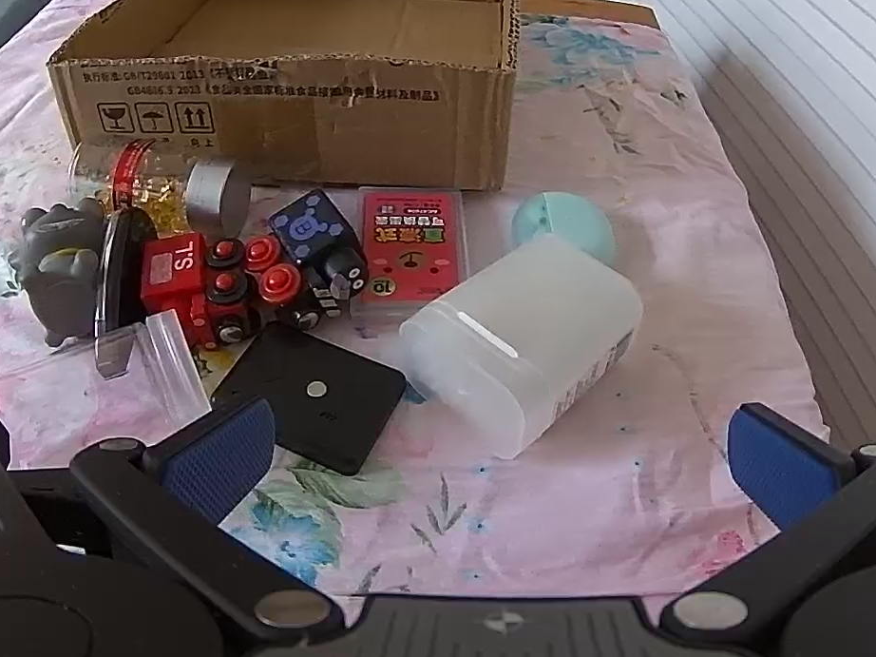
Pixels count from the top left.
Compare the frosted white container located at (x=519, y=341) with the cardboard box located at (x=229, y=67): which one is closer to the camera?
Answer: The frosted white container
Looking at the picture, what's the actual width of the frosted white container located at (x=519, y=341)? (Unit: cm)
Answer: Approximately 8.6 cm
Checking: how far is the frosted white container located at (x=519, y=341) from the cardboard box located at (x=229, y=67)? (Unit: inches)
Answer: Approximately 7.7 in
